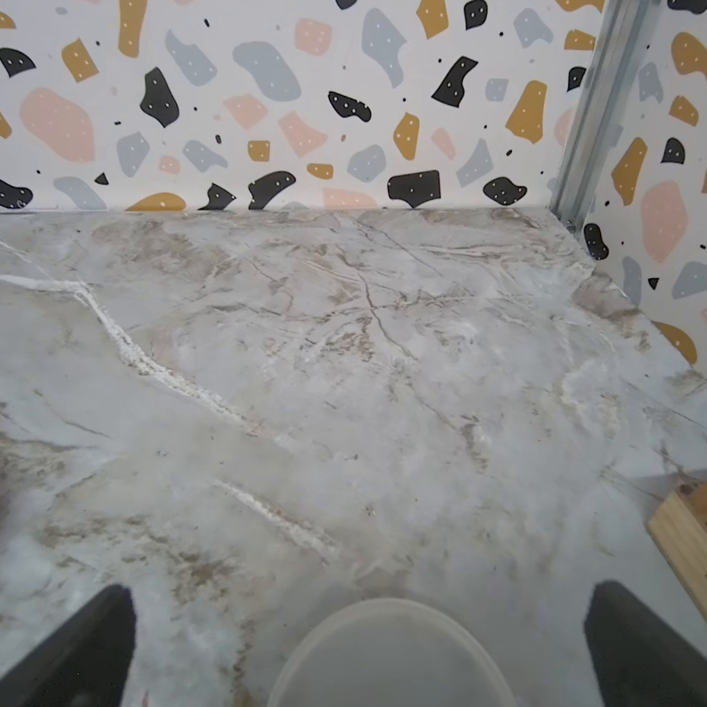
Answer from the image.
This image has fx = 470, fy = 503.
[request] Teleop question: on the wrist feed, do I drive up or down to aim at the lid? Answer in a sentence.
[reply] In the wrist camera frame, the gripper points at the lid by going down.
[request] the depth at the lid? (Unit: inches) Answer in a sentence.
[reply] The estimated depth of the lid from the camera is 6 inches.
